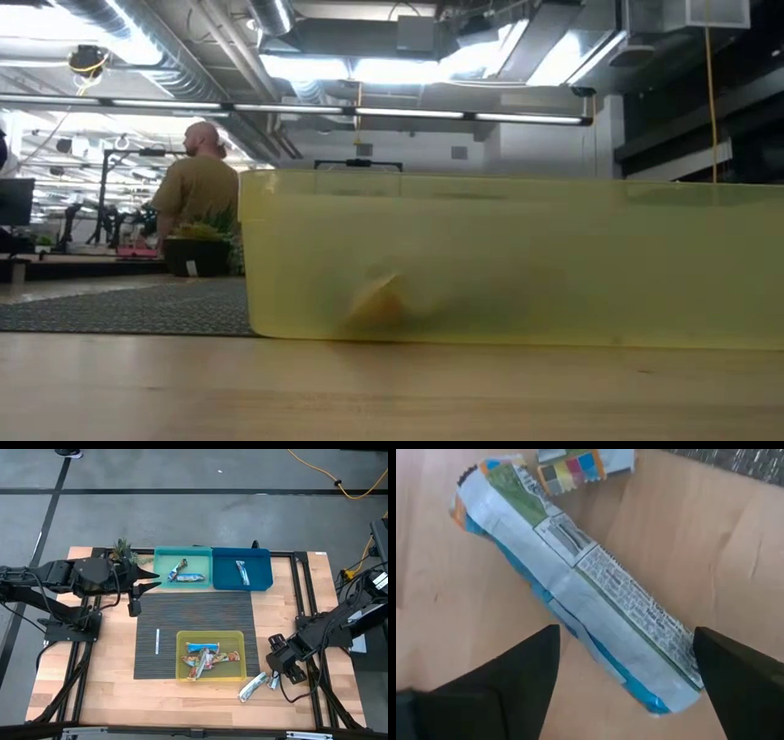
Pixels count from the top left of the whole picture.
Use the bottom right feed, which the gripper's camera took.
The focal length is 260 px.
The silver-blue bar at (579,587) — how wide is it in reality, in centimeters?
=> I'd put it at 3.1 centimeters.
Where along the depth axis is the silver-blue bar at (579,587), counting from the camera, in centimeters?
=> 9.6 centimeters.
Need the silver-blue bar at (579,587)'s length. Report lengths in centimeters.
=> Estimated 12.1 centimeters.
